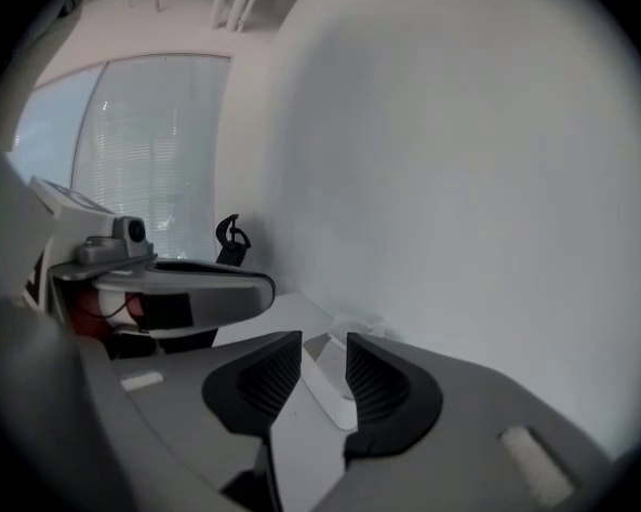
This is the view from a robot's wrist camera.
**Question:** Along the viewing direction, how far away is the surface at (390, 253)?
A) 119 millimetres
B) 27 millimetres
C) 57 millimetres
D) 251 millimetres
**Answer:** D) 251 millimetres

**Question:** Could you figure out which of the surface at (469, 291) and the surface at (372, 250) is farther away?
A) the surface at (372, 250)
B) the surface at (469, 291)
**Answer:** A) the surface at (372, 250)

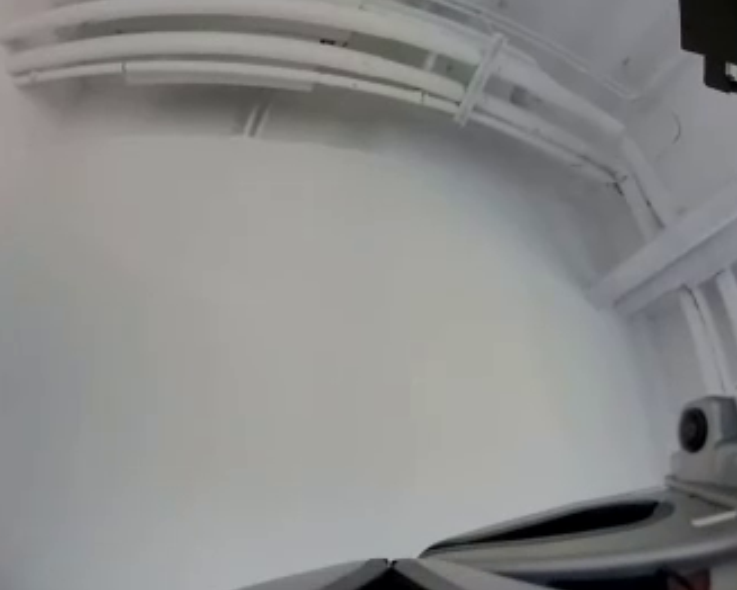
**Question:** Along the viewing direction, how far away is the surface at (377, 302)?
A) 1039 millimetres
B) 2079 millimetres
**Answer:** A) 1039 millimetres

**Question:** Could you figure out which of the surface at (481, 368) and the surface at (228, 363) is farther away?
A) the surface at (481, 368)
B) the surface at (228, 363)
**Answer:** A) the surface at (481, 368)

